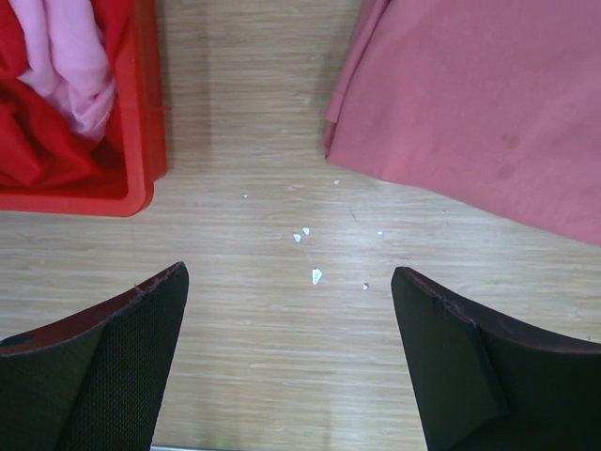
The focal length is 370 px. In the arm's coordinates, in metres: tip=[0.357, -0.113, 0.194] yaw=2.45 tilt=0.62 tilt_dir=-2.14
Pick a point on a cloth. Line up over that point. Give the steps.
Cloth: pixel (466, 101)
Going straight down, the gripper lands at: (312, 195)
Error right in the image ≈ 0.120 m
Error up in the image ≈ 0.080 m
Image right, in the arm's axes = (cos(yaw), sin(yaw)) = (cos(2.45), sin(2.45)) = (-0.770, 0.638)
Image up, in the arm's axes = (-sin(yaw), cos(yaw)) = (-0.638, -0.770)
Move = error right × image right + error up × image up = 0.120 × (-0.770, 0.638) + 0.080 × (-0.638, -0.770) = (-0.143, 0.015) m
New position = tip + move = (0.357, -0.113) + (-0.143, 0.015) = (0.214, -0.098) m
Length of the move = √((-0.143)² + 0.015²) = 0.144 m
Lined up before moving (within 0.02 m)? 0.144 ≥ 0.02, so no
